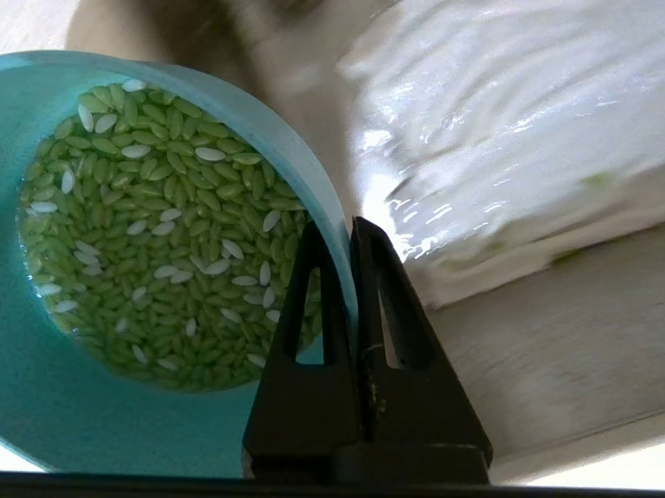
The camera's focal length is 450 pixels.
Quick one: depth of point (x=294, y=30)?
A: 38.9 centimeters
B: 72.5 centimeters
A
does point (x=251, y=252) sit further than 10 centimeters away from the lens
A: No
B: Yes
B
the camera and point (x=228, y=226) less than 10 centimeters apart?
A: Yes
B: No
B
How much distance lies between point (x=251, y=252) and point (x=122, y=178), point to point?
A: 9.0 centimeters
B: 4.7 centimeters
B
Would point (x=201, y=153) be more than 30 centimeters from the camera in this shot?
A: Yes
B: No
B
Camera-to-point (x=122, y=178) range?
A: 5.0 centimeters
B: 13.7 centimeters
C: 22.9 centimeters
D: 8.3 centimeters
B
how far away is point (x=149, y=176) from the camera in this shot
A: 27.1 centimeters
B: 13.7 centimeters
B
